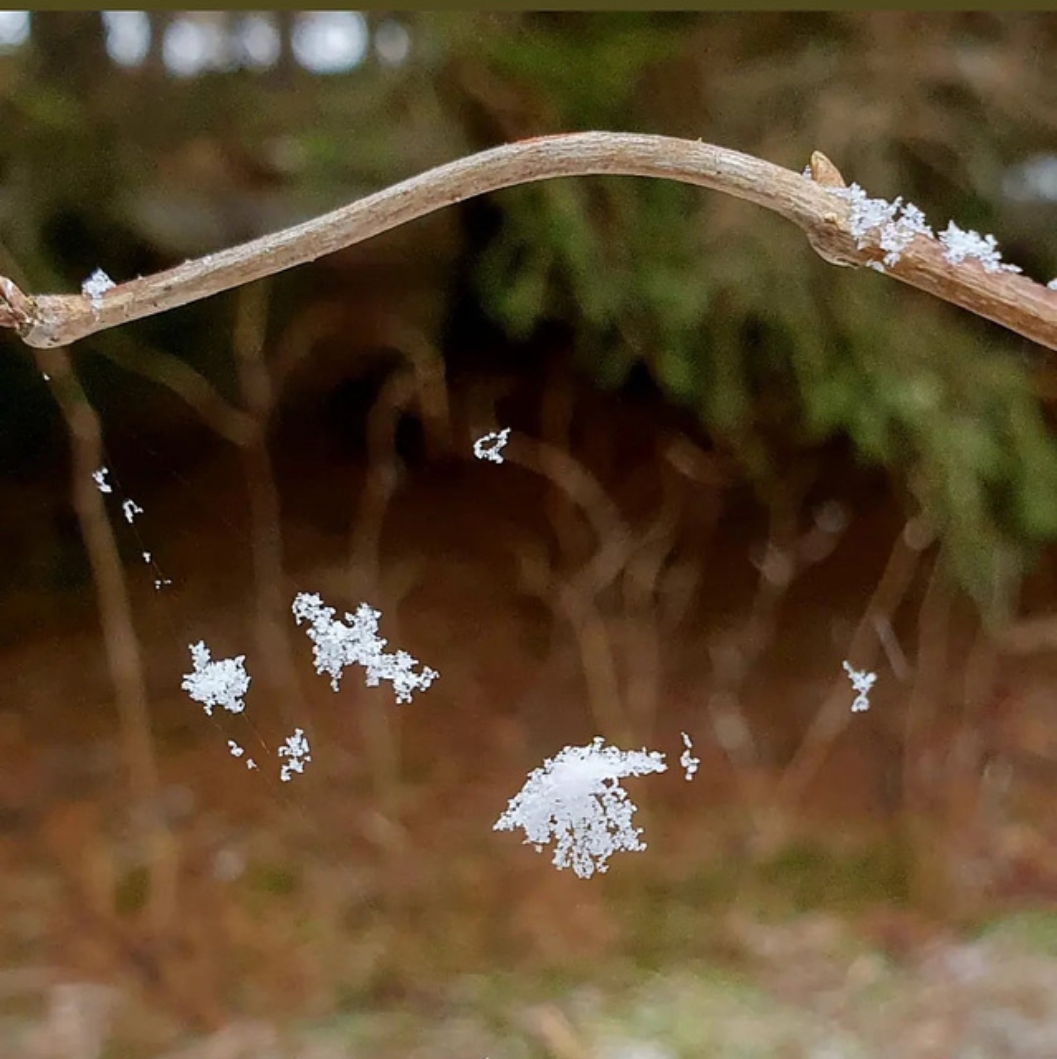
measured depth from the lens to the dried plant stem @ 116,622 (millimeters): 552
